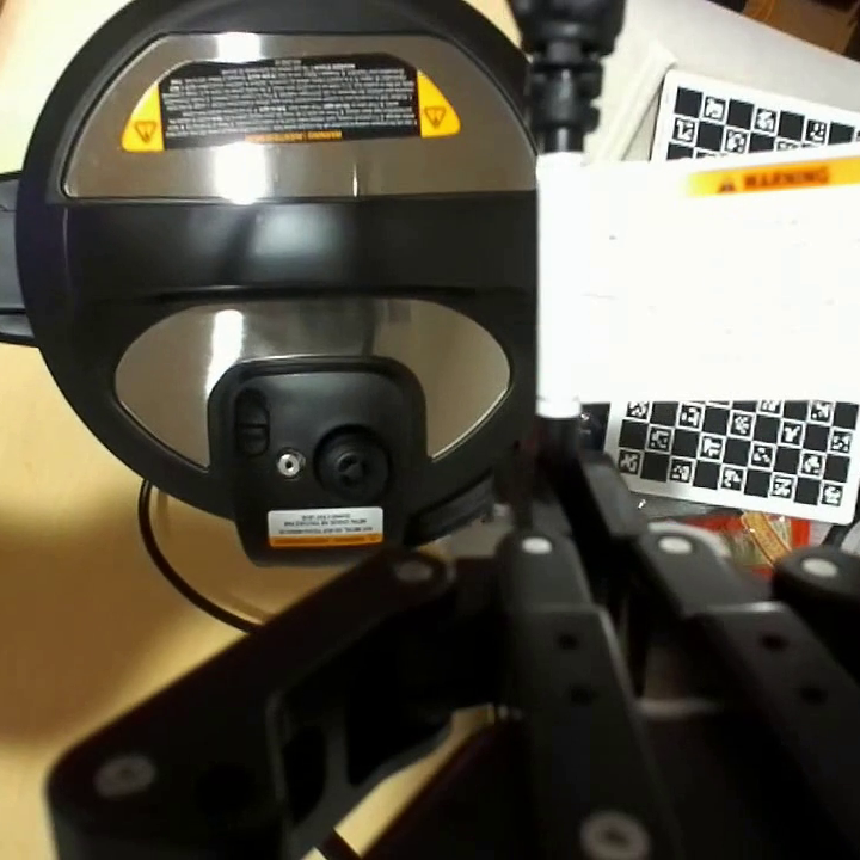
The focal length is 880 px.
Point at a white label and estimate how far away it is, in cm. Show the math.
Position in the image: (321, 527)
Opposite edges: (267, 529), (382, 525)
Apparent span = sqrt((382 - 267)^2 + (529 - 525)^2) = 115 px
Real span: about 5.2 cm
Depth = focal length * real span / apparent span = 880 * 5.2 / 115 = 39.8 cm
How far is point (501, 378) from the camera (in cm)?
41.5
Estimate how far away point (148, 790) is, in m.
0.083
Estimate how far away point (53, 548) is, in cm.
66.2
